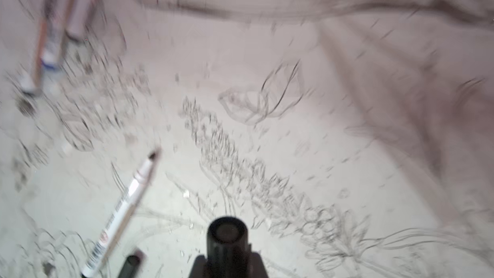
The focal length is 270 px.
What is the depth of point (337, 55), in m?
0.193
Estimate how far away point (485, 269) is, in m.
0.167
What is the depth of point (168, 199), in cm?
23.0
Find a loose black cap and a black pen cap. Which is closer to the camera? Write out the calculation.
Loose black cap: at (127, 277), depth ~ 23.0 cm
Black pen cap: at (225, 269), depth ~ 8.1 cm
Compare the depths: 8.1 < 23.0
Closer to the camera: black pen cap
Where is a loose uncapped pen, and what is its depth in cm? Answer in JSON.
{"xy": [123, 211], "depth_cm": 22.6}
